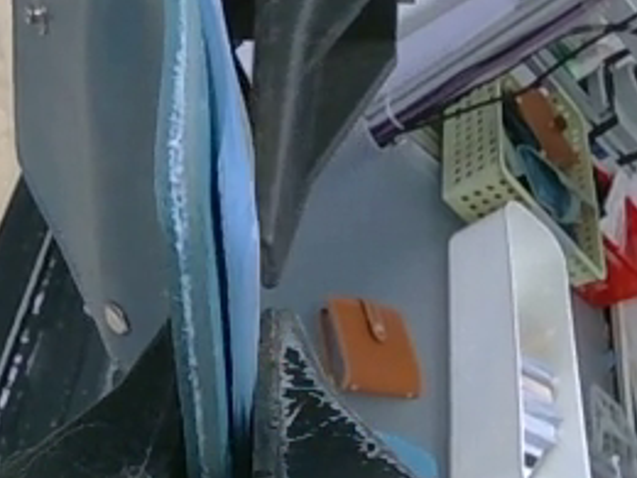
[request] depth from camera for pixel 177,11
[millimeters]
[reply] about 103 mm
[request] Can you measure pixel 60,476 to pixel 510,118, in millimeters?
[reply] about 1071 mm
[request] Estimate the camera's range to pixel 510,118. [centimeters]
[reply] about 111.2 cm
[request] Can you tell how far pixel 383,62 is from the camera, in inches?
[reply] about 8.2 in
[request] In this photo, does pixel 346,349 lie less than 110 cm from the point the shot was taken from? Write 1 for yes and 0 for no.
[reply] 1
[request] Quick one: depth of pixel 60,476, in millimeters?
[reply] about 82 mm
